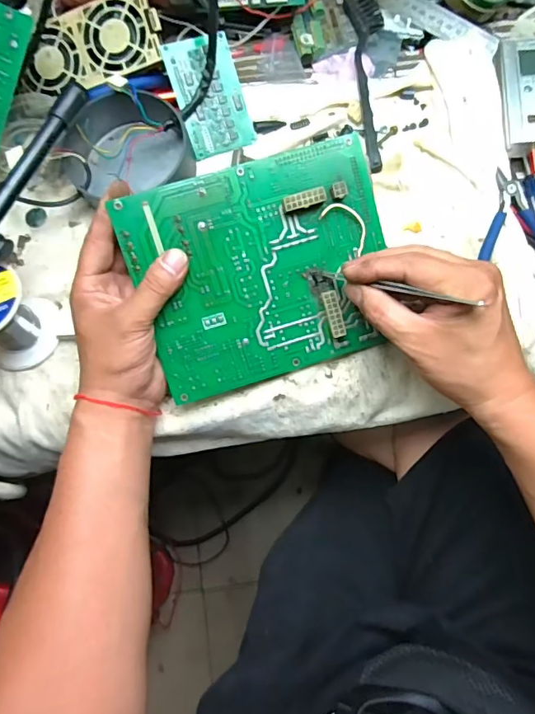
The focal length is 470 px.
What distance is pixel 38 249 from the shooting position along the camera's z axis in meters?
0.427

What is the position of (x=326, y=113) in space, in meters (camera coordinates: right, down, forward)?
(0.055, -0.229, 0.441)

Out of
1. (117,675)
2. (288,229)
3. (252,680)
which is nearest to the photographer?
(117,675)

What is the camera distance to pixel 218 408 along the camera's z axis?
38.7 cm

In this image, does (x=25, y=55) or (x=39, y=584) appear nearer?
(x=39, y=584)

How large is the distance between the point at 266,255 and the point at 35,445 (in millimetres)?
251

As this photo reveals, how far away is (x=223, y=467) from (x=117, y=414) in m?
0.723

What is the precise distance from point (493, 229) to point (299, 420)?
0.730 feet

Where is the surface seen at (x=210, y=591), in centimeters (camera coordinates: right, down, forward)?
(-11.3, 46.9, 95.3)

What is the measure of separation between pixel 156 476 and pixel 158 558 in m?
0.165

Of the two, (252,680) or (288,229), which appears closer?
(288,229)

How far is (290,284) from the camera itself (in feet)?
1.188

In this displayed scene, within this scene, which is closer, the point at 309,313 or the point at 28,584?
the point at 28,584

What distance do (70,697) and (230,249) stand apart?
0.969ft

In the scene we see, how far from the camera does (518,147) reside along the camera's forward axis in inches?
15.84

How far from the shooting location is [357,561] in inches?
17.85

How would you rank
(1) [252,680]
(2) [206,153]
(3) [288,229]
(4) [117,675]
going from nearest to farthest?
(4) [117,675], (3) [288,229], (1) [252,680], (2) [206,153]

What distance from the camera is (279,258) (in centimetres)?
35.8

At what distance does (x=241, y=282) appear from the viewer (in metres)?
0.359

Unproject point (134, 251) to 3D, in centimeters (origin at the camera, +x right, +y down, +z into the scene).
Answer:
(-9.6, -7.7, 34.9)

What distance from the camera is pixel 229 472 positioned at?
103.7cm

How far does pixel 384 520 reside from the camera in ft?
1.538

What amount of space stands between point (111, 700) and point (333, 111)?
482 millimetres
